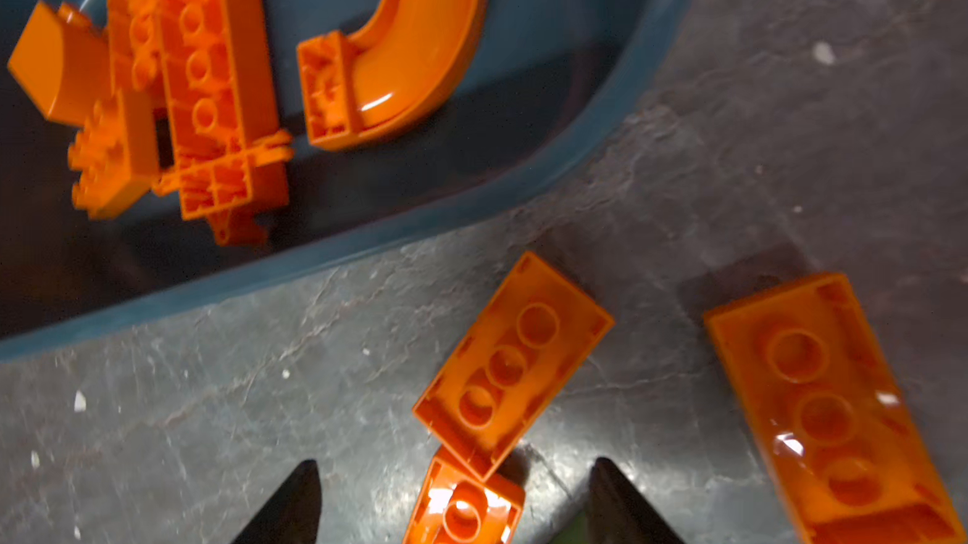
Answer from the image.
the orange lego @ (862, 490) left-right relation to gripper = right
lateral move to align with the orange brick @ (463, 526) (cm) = right by 0.4
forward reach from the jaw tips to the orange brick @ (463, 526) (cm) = 2.3
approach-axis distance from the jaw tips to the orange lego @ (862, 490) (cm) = 0.6
